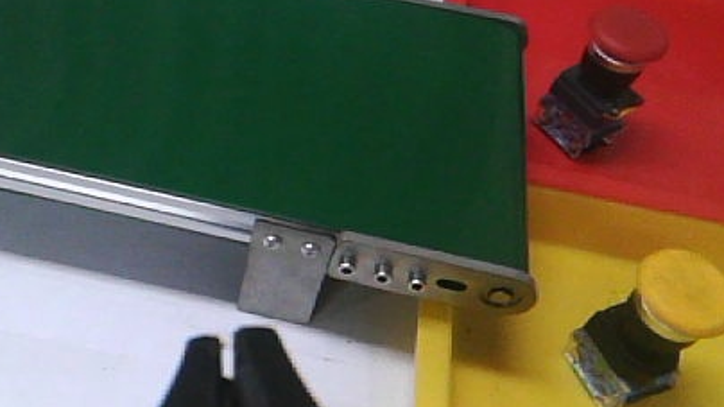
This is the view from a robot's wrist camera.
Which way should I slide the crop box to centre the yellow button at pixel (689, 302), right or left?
right
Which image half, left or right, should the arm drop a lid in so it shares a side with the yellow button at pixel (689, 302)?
right
